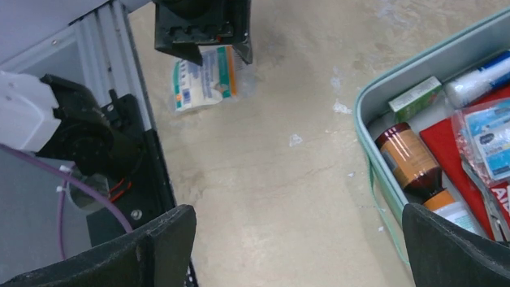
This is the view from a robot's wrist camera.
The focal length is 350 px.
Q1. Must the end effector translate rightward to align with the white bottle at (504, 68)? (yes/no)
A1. Yes.

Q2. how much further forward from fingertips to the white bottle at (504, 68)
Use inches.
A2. 9.2

